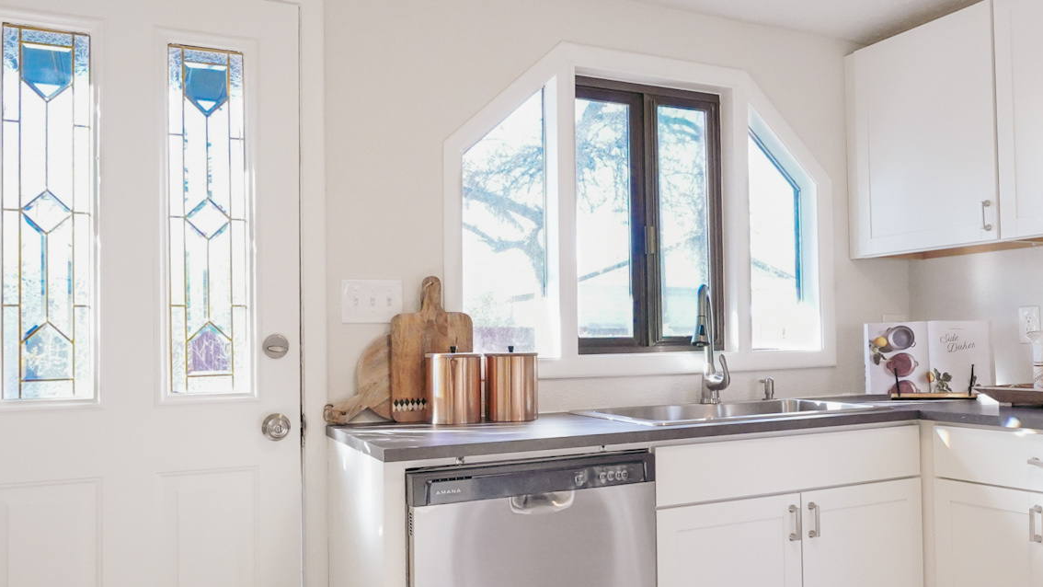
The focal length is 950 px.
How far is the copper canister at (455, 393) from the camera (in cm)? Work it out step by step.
Edge pixels: (455, 352), (455, 424)
Actual size ≈ 19.3 cm
Size in pixels = 424 - 352 = 72 px
Distance = focal length × actual size / size in pixels = 950 × 19.3 / 72 = 254.7 cm
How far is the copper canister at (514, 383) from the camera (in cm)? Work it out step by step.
Edge pixels: (511, 352), (511, 423)
Actual size ≈ 19.2 cm
Size in pixels = 423 - 352 = 71 px
Distance = focal length × actual size / size in pixels = 950 × 19.2 / 71 = 256.9 cm
